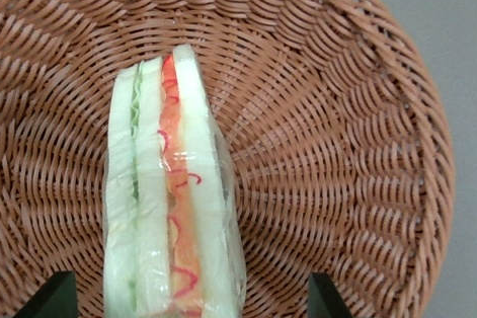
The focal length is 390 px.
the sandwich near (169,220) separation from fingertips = 0.030 m
